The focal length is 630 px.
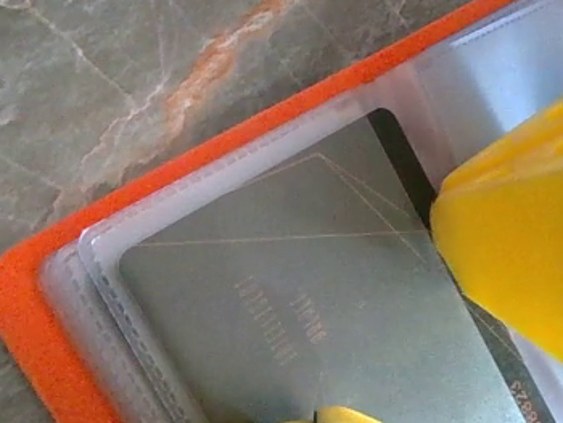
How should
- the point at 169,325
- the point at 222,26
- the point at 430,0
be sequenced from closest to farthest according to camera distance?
1. the point at 169,325
2. the point at 222,26
3. the point at 430,0

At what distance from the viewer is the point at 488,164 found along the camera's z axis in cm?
10.4

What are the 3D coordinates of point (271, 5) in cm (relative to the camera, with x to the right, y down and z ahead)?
(-0.2, -4.0, 12.3)

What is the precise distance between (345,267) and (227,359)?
0.99 inches

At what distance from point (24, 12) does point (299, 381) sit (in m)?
0.072

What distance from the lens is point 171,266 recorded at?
3.80 inches

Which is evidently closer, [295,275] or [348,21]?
[295,275]

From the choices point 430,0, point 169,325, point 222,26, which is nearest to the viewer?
point 169,325

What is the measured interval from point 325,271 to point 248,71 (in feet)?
0.131

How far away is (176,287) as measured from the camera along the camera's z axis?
0.096 metres

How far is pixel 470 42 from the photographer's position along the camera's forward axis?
140 millimetres

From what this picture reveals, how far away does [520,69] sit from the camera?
0.468 feet

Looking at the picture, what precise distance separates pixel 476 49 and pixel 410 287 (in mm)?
61

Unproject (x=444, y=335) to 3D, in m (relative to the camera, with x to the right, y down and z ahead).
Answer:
(0.030, 0.022, 0.113)

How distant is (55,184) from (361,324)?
0.054 metres

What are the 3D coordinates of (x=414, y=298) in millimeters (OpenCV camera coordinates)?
(24, 15, 111)

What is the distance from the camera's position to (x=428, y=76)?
5.20 inches

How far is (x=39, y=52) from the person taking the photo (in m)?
0.100

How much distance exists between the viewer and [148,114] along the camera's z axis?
0.350 feet

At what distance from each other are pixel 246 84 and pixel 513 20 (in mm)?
71

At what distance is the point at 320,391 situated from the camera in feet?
0.335

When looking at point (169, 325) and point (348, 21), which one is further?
point (348, 21)
